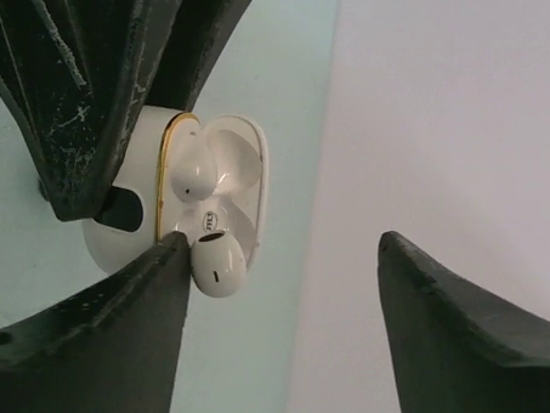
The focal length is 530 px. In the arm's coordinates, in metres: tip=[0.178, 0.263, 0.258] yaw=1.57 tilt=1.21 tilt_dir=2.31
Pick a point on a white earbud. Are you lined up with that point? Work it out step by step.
White earbud: pixel (220, 262)
Spot straight below the gripper: (245, 232)
Error right in the image ~ -0.015 m
Error up in the image ~ -0.004 m
Image right, in the arm's axes = (cos(yaw), sin(yaw)) = (cos(1.57), sin(1.57)) = (0.001, 1.000)
Image up, in the arm's axes = (-sin(yaw), cos(yaw)) = (-1.000, 0.001)
Move = error right * image right + error up * image up = -0.015 * (0.001, 1.000) + (-0.004) * (-1.000, 0.001) = (0.004, -0.015) m
Goal = tip + move = (0.178, 0.263) + (0.004, -0.015) = (0.182, 0.248) m
Distance to move = sqrt(0.004**2 + (-0.015)**2) = 0.016 m
Lined up (within 0.02 m)? 0.016 < 0.02, so yes
